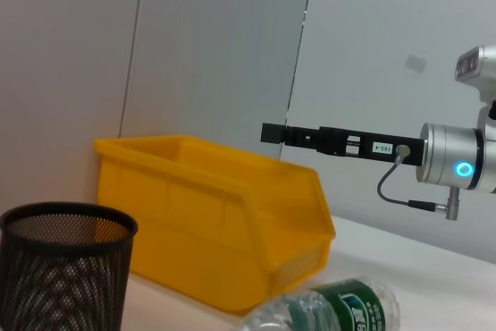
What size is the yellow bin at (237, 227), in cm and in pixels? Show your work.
Real span ~ 23.7 cm
Edges: (98, 194), (327, 255)
Span in the image = sqrt((327 - 98)**2 + (255 - 194)**2) = 237 px
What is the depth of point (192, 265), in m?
0.49
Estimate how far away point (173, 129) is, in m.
0.65
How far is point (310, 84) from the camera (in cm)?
90.7
